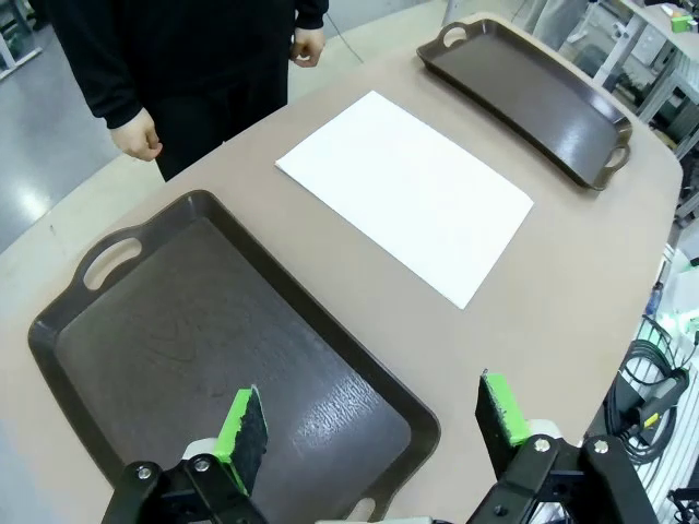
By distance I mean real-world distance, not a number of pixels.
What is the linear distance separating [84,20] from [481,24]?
2.241ft

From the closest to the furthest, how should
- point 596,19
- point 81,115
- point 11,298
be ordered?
point 11,298
point 81,115
point 596,19

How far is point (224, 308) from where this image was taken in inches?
16.00

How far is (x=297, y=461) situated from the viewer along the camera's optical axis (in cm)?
34.9

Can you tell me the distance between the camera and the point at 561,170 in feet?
1.806

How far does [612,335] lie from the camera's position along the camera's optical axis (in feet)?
1.494

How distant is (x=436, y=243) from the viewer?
484 millimetres

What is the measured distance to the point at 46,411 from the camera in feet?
1.063

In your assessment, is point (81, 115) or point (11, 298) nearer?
point (11, 298)

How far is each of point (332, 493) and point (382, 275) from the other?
0.825ft

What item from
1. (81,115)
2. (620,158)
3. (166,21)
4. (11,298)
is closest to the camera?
(166,21)

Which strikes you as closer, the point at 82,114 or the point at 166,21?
the point at 166,21

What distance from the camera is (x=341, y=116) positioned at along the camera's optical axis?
0.543 m

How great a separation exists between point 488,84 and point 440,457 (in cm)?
57.7

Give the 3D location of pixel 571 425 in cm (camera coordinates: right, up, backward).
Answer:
(28.2, -18.9, -40.1)

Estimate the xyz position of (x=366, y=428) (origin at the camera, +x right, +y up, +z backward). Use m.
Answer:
(0.025, -0.157, -0.373)

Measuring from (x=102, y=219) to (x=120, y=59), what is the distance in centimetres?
108.0

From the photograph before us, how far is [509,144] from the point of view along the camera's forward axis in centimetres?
55.8

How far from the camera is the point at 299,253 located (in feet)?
1.512

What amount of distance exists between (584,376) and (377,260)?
1.017 ft

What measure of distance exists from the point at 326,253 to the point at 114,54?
1.341 ft

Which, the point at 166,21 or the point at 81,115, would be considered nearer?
the point at 166,21

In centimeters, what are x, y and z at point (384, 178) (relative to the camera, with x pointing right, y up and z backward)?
(5.8, 12.1, -51.0)
